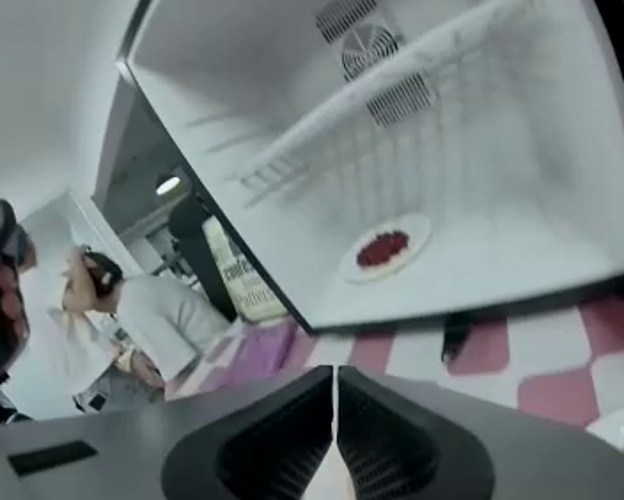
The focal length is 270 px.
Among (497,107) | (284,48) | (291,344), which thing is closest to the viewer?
(497,107)

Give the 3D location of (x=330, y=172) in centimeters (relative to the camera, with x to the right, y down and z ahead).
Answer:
(3.1, -13.5, 45.6)

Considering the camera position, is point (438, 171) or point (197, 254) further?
point (197, 254)

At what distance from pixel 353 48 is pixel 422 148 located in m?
0.173

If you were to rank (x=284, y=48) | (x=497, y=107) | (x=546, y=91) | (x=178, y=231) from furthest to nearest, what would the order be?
(x=178, y=231), (x=284, y=48), (x=497, y=107), (x=546, y=91)

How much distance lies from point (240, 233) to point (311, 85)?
0.252m

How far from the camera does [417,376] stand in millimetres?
260

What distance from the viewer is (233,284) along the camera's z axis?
615 mm

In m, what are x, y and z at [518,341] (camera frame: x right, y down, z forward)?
(0.199, 0.092, 0.212)

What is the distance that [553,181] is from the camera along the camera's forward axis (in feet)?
0.812

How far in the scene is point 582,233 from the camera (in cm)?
18.1

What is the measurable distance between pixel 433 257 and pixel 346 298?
0.423 ft

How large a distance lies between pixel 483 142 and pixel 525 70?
112mm

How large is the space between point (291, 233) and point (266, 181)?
0.265 feet

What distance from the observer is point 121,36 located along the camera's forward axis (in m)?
0.228

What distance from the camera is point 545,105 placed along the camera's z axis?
21.5 cm

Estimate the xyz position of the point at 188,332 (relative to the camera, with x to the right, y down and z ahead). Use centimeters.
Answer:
(-42.0, 27.9, 86.4)

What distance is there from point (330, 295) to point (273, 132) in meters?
0.267

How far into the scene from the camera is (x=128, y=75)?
0.257 metres

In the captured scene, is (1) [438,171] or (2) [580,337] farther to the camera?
(1) [438,171]

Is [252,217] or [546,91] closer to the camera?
[546,91]

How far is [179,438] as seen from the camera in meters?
0.057

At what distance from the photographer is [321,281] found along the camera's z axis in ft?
1.330
